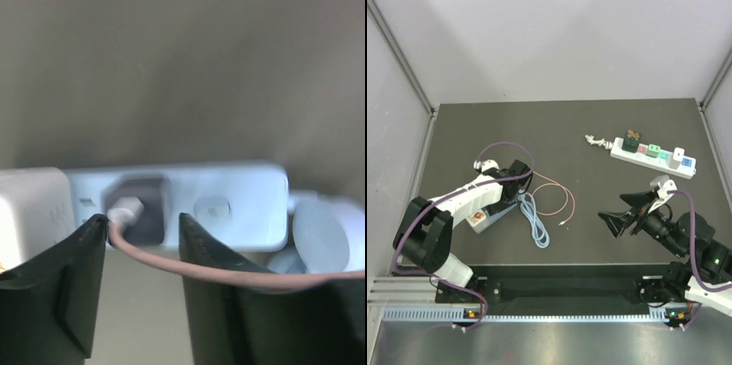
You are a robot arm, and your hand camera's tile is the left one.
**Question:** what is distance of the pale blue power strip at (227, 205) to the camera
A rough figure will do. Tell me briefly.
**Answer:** Depth: 16 centimeters.

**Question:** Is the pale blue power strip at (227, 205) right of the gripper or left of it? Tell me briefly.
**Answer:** My answer: right.

